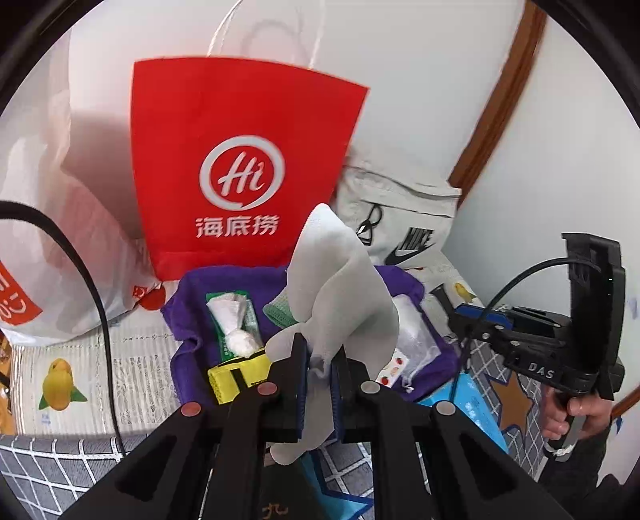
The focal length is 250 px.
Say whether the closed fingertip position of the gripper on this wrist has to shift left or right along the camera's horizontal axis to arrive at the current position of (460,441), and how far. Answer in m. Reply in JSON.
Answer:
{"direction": "right", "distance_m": 0.043}

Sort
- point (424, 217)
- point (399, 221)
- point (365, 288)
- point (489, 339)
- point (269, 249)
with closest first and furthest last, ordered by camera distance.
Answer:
point (365, 288)
point (489, 339)
point (269, 249)
point (399, 221)
point (424, 217)

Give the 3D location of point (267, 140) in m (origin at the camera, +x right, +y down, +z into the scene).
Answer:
(-0.046, -0.129, 0.203)

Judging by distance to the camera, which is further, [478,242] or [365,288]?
[478,242]

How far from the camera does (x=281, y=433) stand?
0.06 m

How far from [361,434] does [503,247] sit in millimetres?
710

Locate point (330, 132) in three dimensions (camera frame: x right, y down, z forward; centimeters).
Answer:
(1.5, -14.9, 22.0)

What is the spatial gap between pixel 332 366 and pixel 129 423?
0.786ft

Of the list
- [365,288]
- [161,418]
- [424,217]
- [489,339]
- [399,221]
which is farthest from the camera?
[424,217]

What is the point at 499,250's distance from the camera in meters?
0.55

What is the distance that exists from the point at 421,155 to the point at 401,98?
0.18 metres

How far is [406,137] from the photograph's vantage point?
44.1 centimetres

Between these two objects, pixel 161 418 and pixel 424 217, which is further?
pixel 424 217

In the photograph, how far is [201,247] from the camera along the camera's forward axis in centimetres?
27.1

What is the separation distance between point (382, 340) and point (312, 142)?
0.657 ft

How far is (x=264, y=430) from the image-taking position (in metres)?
0.06

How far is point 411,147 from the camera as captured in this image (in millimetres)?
468

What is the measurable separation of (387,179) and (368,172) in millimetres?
34

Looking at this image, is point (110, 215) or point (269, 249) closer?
point (110, 215)

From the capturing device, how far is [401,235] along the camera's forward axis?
38.0 cm

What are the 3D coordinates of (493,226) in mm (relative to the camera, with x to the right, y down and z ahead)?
(505, -147, 552)

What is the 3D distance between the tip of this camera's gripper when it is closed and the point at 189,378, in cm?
14.6

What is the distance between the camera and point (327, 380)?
10.6 cm

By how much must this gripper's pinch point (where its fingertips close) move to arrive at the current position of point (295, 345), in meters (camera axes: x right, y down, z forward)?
(-0.008, -0.007, -0.030)

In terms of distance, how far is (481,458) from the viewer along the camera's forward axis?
0.04 m

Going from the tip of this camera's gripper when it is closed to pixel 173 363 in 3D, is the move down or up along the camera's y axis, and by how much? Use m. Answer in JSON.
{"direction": "down", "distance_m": 0.046}
